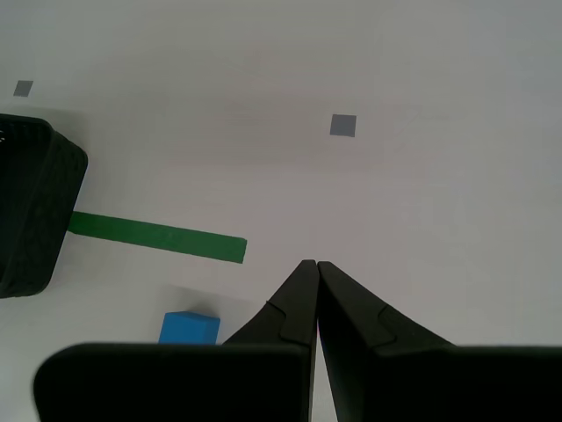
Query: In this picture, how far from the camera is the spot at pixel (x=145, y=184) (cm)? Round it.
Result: 38 centimetres from the camera.
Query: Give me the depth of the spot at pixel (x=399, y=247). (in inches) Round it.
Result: Looks like 13 inches.
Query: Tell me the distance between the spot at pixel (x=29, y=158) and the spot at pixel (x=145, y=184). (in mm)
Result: Estimated: 155 millimetres.
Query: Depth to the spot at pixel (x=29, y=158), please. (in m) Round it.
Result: Maybe 0.40 metres.
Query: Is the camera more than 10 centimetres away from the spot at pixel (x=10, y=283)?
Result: Yes.
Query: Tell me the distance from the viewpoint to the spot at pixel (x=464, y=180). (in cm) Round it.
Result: Roughly 33 centimetres.
